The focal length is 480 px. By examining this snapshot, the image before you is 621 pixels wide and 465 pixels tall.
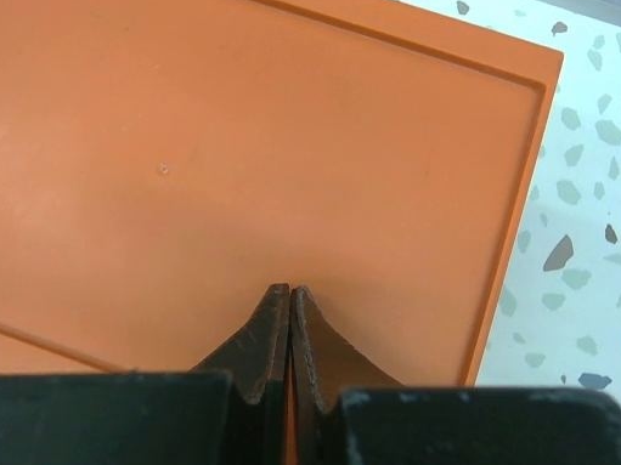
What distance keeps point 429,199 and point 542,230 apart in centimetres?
18.5

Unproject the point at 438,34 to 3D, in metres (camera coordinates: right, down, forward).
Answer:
(0.043, -0.067, 0.163)

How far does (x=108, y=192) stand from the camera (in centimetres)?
15.5

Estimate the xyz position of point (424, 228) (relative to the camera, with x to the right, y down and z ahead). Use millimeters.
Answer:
(37, -1, 157)

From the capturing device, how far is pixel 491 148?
0.161 metres

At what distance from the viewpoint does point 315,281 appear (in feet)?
0.503

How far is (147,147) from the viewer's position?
158mm

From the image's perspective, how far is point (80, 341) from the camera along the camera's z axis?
0.147 metres

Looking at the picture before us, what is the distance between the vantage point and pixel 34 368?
0.143m

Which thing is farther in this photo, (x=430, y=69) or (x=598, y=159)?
(x=598, y=159)

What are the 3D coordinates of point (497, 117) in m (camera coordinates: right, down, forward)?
(0.063, -0.039, 0.162)

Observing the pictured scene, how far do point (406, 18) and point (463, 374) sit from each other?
0.119m

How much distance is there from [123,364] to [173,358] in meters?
0.016

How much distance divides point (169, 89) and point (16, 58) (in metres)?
0.055

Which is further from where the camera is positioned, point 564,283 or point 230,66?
point 564,283

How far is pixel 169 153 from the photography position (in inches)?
6.21

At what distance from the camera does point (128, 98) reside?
160 mm

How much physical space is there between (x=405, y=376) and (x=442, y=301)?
0.087 ft

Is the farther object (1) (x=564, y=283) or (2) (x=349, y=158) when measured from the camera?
(1) (x=564, y=283)

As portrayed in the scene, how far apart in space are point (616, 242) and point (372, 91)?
0.766 ft

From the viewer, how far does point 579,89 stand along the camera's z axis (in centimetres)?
32.3
